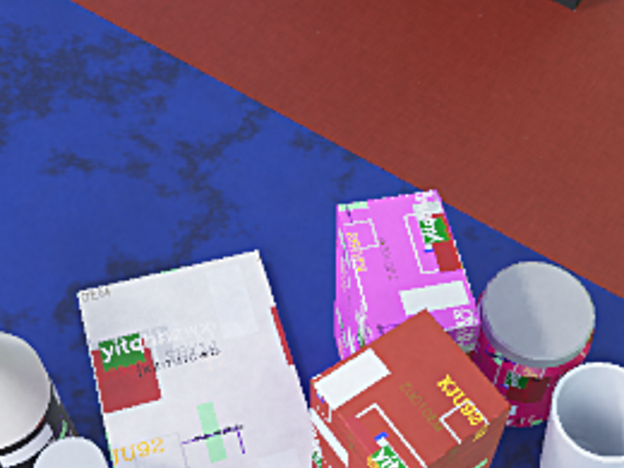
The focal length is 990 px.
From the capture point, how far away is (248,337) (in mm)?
743

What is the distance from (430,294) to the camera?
0.584 meters

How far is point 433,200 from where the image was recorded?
62.4 centimetres

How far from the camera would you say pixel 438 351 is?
1.647 feet
